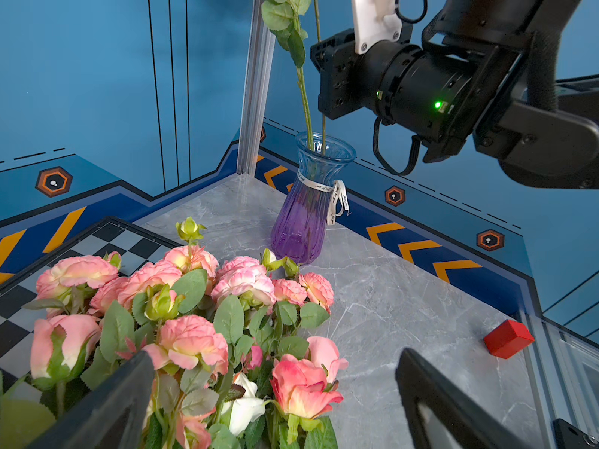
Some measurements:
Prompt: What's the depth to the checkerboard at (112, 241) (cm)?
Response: 38.4 cm

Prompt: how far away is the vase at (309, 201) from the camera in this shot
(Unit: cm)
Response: 43.1 cm

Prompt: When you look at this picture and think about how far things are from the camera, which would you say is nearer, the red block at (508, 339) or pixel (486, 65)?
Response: pixel (486, 65)

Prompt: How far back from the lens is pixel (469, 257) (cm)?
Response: 58.5 cm

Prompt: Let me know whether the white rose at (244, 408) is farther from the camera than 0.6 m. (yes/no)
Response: no

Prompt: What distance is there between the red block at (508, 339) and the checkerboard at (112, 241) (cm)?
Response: 66.3 cm

